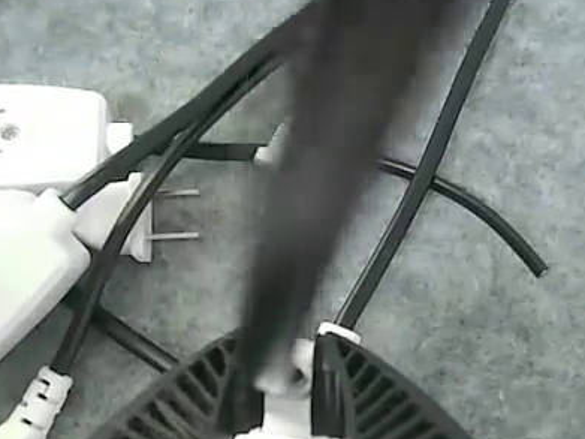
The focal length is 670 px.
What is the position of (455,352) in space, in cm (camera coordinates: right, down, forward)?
(4.5, 3.7, 18.4)

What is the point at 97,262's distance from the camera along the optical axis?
0.182 meters

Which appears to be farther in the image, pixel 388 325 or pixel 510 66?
pixel 510 66

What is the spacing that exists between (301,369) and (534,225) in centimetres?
9.8

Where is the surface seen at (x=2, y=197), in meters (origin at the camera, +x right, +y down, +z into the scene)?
(-0.072, -0.005, 0.175)

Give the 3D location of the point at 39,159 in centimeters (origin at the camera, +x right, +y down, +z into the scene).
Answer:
(-6.8, -1.6, 18.8)

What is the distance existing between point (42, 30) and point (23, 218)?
80 mm

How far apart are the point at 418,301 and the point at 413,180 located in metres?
0.036

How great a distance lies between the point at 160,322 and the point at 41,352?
0.110 ft

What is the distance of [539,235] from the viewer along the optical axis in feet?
0.632

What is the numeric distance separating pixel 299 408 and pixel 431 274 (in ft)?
0.252

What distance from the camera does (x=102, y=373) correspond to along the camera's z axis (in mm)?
189

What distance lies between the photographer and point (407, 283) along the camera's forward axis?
0.625 ft

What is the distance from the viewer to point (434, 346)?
185mm

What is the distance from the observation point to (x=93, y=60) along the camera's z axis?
0.220 metres

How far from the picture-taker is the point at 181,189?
20.3 centimetres

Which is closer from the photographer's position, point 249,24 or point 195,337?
point 195,337

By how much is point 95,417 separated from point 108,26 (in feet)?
0.398

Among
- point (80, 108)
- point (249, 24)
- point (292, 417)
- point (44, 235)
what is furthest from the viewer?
point (249, 24)

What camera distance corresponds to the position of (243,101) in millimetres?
212

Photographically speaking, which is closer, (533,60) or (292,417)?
(292,417)

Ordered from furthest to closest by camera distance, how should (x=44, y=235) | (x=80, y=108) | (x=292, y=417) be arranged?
1. (x=80, y=108)
2. (x=44, y=235)
3. (x=292, y=417)

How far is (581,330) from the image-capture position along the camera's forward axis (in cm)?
18.3
